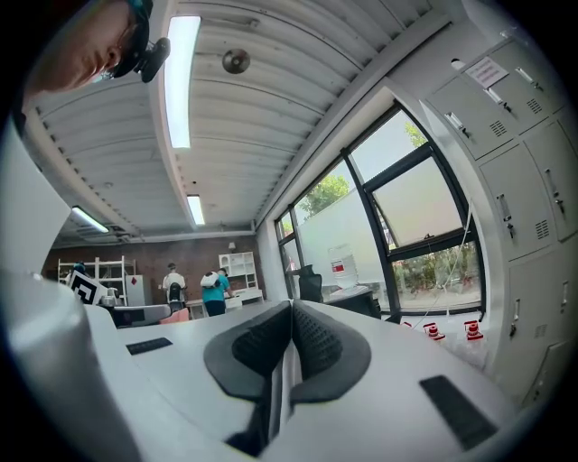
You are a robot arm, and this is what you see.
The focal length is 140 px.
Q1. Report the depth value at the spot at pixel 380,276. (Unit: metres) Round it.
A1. 1.56

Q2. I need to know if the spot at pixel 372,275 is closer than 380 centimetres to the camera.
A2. Yes

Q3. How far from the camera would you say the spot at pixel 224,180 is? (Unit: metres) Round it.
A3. 2.44

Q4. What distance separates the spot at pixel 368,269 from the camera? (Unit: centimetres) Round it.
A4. 173

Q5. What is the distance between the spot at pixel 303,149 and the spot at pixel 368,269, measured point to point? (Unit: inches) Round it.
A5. 82

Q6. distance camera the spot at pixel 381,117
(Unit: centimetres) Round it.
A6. 126

